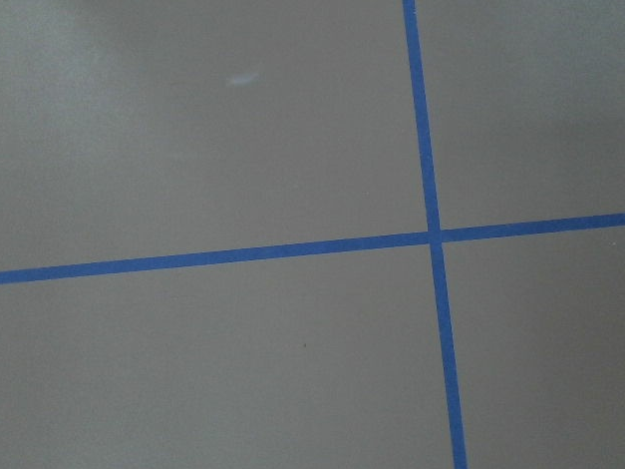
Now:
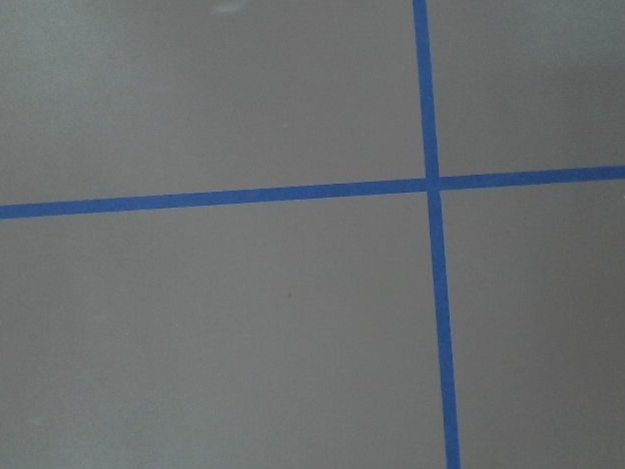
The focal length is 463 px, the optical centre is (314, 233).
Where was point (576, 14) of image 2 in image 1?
[562, 76]
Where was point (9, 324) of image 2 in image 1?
[41, 379]
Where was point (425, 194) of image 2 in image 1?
[427, 246]
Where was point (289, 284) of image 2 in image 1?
[304, 335]
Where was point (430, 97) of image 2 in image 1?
[429, 156]
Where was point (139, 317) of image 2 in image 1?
[163, 370]
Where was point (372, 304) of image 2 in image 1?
[382, 352]
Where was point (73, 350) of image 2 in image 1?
[101, 403]
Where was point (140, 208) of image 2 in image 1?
[162, 266]
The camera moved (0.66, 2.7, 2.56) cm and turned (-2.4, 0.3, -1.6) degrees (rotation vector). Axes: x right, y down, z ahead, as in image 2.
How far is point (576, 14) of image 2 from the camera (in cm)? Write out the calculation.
In image 1: (562, 76)
Lens distortion: small
With the camera's turn undone = (562, 76) rotated by (2.4, -0.3, 1.6) degrees = (567, 62)
Shift in y = 62 - 14 = 48 px
Pixels from centre = 62 - 233 = -171 px
Depth = (focal length * move down - pixels from centre * move ahead) / shift = (463 * 2.7 - (-171) * 2.56) / 48 = (1250.1 - (-437.76)) / 48 = 1687.86 / 48 = 35.2 cm
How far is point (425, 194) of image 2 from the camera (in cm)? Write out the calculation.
In image 1: (427, 246)
Lens distortion: small
With the camera's turn undone = (427, 246) rotated by (2.4, -0.3, 1.6) degrees = (424, 230)
Shift in y = 230 - 194 = 36 px
Pixels from centre = 230 - 233 = -3 px
Depth = (focal length * move down - pixels from centre * move ahead) / shift = (463 * 2.7 - (-3) * 2.56) / 36 = (1250.1 - (-7.68)) / 36 = 1257.78 / 36 = 34.9 cm
